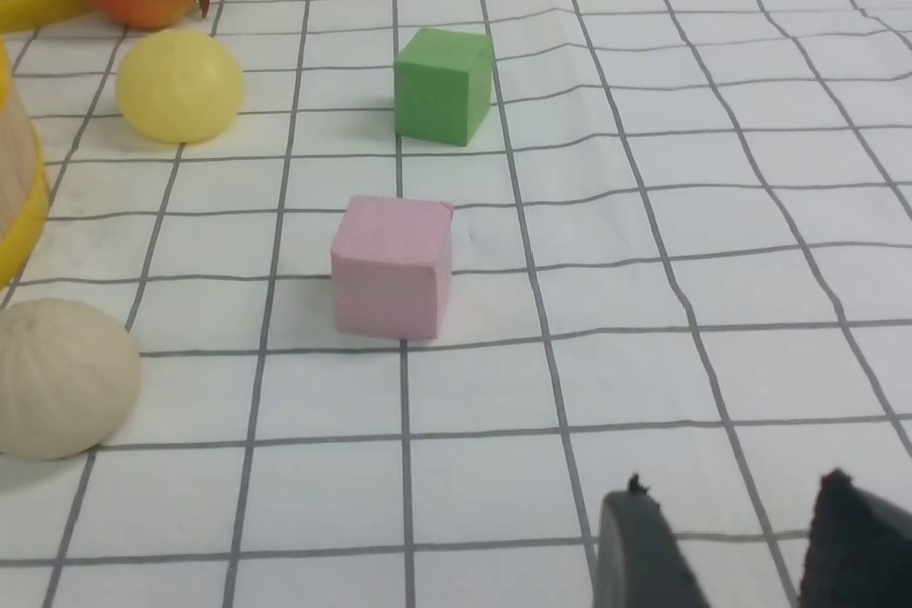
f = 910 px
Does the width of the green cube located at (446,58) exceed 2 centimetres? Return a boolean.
True
